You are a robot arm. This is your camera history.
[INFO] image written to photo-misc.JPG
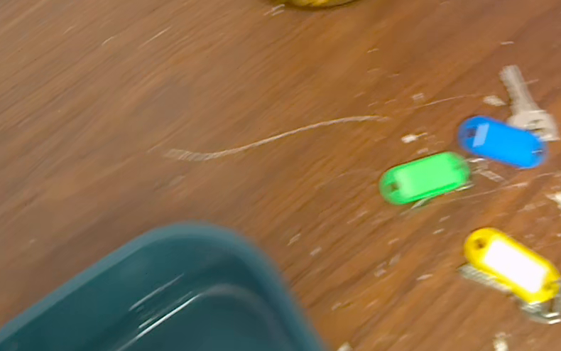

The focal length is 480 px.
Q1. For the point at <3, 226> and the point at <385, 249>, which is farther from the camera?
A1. the point at <3, 226>

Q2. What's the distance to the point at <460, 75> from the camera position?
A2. 11.4 in

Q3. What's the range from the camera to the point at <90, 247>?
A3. 11.5 in

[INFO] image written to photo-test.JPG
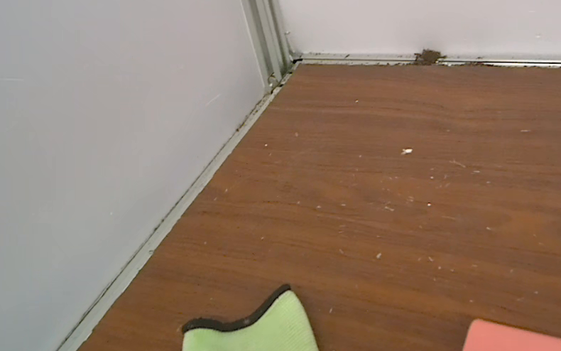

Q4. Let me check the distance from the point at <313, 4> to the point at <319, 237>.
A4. 12.6 in

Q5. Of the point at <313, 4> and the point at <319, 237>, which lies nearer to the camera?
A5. the point at <319, 237>

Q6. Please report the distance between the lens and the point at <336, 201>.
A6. 14.6 in

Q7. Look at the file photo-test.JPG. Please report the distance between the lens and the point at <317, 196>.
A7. 15.0 in

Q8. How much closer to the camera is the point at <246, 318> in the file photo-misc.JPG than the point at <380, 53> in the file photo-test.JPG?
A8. 11.7 in

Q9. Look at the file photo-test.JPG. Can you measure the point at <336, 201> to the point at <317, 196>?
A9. 0.7 in

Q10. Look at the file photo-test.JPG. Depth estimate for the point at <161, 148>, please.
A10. 18.6 in

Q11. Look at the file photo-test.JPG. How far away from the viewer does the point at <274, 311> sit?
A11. 11.8 in

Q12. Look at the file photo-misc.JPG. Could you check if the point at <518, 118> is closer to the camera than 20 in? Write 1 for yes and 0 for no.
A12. 1

